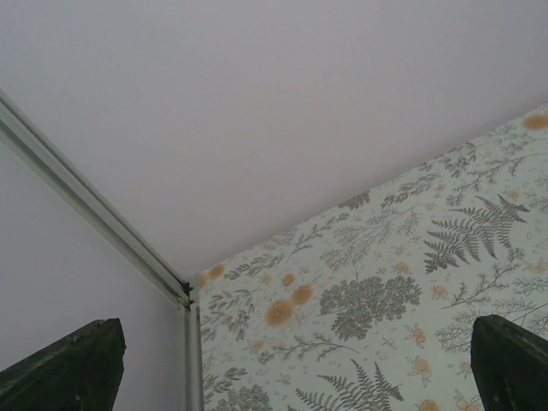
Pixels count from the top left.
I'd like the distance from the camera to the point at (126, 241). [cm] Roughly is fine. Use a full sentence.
Along the camera's viewing axis, the point at (126, 241) is 58 cm out.
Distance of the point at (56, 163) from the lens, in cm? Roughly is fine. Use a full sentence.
From the lens, the point at (56, 163) is about 49 cm away.
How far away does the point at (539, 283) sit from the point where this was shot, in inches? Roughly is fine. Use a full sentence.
From the viewpoint of this photo, the point at (539, 283) is 15 in away.
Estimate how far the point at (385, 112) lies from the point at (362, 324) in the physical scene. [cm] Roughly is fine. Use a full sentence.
The Euclidean distance from the point at (362, 324) to the point at (385, 112) measures 31 cm.
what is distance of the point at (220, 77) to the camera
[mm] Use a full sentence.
The estimated depth of the point at (220, 77) from the camera is 488 mm.
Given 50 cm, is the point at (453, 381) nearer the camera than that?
Yes.
